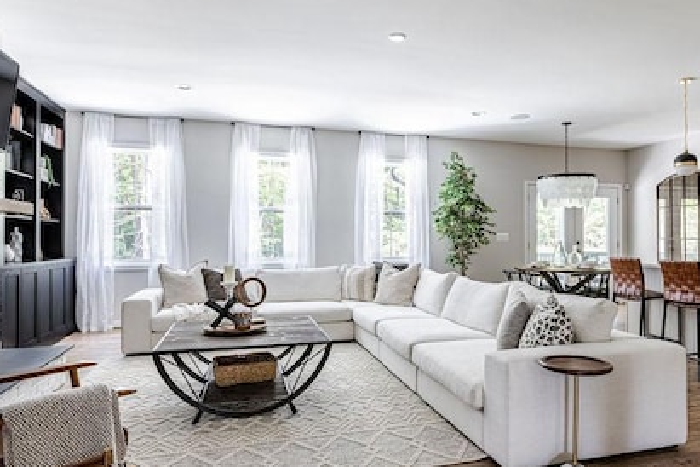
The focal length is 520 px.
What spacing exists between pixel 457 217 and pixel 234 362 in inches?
174

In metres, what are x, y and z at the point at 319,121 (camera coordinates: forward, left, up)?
(7.01, 0.37, 1.45)

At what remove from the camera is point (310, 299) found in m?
6.18

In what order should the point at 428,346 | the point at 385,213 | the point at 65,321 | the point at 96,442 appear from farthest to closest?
1. the point at 385,213
2. the point at 65,321
3. the point at 428,346
4. the point at 96,442

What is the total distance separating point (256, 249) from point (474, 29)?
431 centimetres

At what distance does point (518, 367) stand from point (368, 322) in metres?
2.66

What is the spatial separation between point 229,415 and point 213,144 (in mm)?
4539

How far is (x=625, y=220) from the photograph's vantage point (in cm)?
855

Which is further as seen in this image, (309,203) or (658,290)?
(309,203)

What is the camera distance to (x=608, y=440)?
258 centimetres

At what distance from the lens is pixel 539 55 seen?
4349 mm

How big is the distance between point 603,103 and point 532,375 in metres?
4.41

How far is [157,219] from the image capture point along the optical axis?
6953 mm

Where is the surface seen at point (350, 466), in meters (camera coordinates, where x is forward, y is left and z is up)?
(2.63, -0.01, -1.19)

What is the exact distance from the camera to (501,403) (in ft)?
8.17

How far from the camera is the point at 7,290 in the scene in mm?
4896

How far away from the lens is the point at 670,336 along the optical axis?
4834 mm

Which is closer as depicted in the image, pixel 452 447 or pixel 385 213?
pixel 452 447

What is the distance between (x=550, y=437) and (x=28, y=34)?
463 centimetres

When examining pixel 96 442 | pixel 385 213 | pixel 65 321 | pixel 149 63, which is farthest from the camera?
pixel 385 213

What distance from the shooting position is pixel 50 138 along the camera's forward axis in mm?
6351

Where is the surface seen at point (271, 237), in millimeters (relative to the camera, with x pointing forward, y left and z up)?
(7313, 1039, -71)

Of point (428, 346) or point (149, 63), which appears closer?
point (428, 346)
